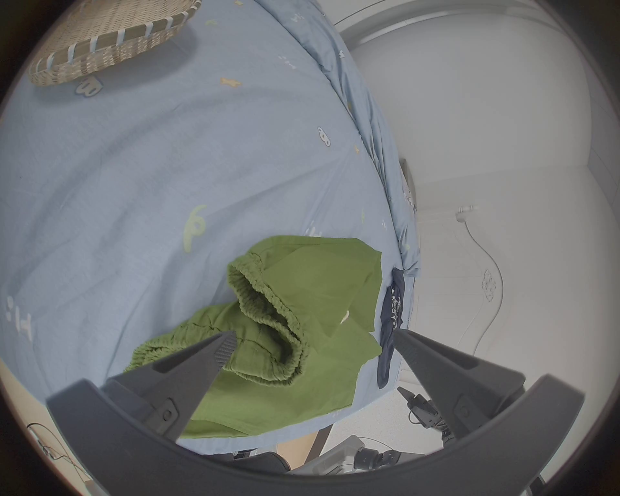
[INFO] depth to the spot at pixel (x=349, y=134): 46.7 centimeters
[INFO] the spot at pixel (x=216, y=185) camera range: 17.3 centimeters
[INFO] measured depth of the spot at pixel (x=344, y=365): 34.4 centimeters
[INFO] shallower of the spot at pixel (x=404, y=271) and the spot at pixel (x=300, y=268): the spot at pixel (x=300, y=268)
[INFO] the spot at pixel (x=170, y=249) distance to camera: 13.5 centimeters
[INFO] 3D dist the spot at pixel (x=349, y=134) to the spot at pixel (x=170, y=249): 55.9 centimeters
